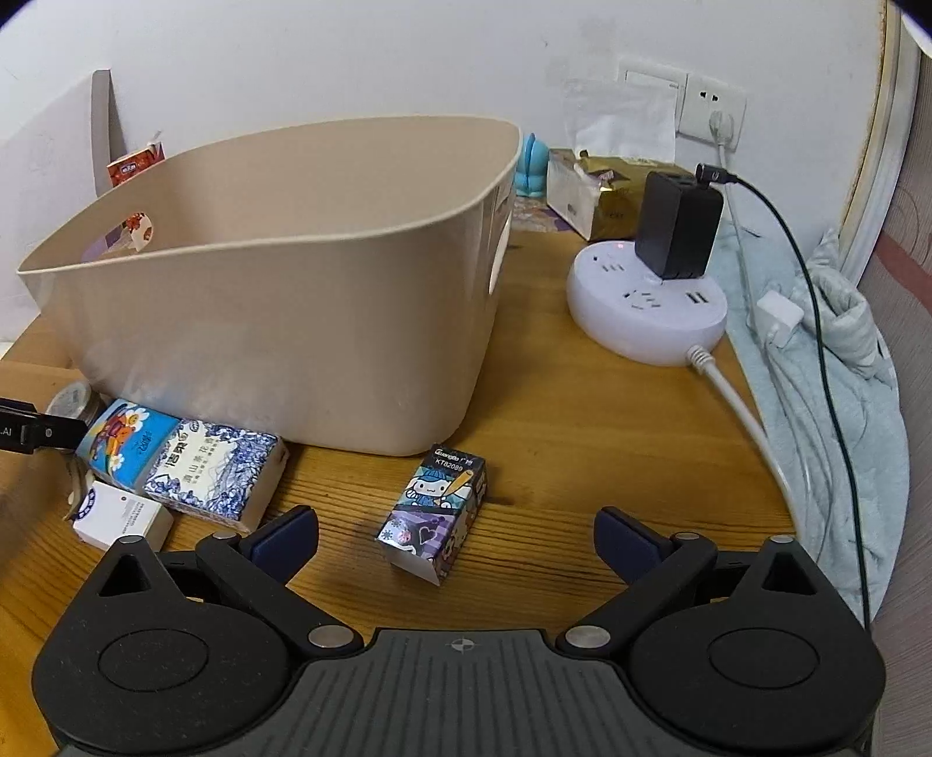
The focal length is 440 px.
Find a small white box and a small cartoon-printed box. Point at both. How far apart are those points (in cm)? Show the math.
Small white box: at (120, 518), depth ~ 15.6 cm
Small cartoon-printed box: at (434, 515), depth ~ 15.6 cm
Offset in the image plane ~ 15.5 cm
Depth offset = 15.6 - 15.6 = 0.0 cm
Straight-line distance = sqrt(offset in the image plane**2 + depth offset**2) = sqrt(15.5**2 + 0.0**2) = 15.5 cm
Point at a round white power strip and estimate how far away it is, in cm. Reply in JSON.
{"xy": [647, 303], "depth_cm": 23.9}
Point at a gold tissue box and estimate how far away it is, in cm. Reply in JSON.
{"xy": [600, 195], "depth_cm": 31.6}
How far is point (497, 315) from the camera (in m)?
0.275
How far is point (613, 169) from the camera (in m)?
0.320
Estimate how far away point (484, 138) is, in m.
0.234
